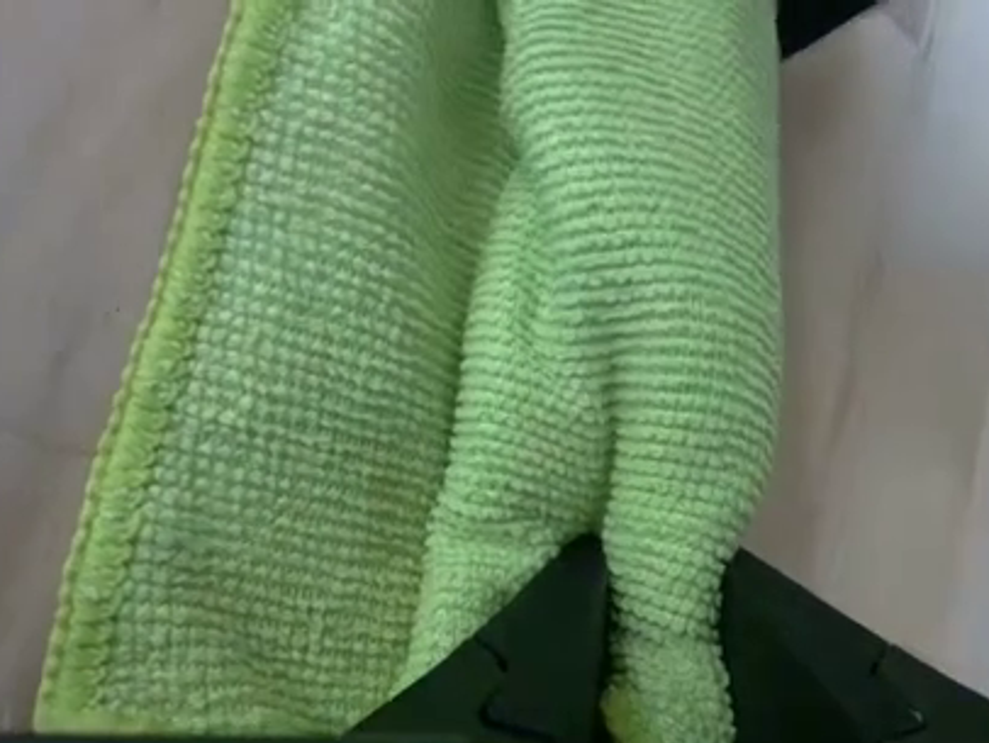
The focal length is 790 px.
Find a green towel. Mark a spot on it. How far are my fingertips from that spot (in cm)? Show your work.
Where the fingertips would meet: at (667, 584), depth ≈ 11.0 cm
Green towel: at (449, 381), depth ≈ 10.1 cm
Ahead = object depth - fingertip depth = 10.1 - 11.0 = -0.9 cm
Right of the fingertips ≈ -2.9 cm
Down from the fingertips ≈ -2.7 cm
Total distance = sqrt(ahead^2 + right^2 + down^2) = sqrt((-0.9)^2 + (-2.9)^2 + (-2.7)^2) = 4.1 cm
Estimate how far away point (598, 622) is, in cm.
8.0
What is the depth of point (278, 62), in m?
0.090
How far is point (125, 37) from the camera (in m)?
0.087
